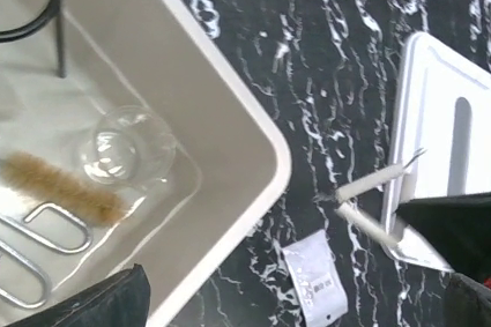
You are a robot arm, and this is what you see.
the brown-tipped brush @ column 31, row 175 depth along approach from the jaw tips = 0.177 m
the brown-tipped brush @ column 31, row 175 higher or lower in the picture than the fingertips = higher
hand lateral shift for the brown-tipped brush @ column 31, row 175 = left by 0.198 m
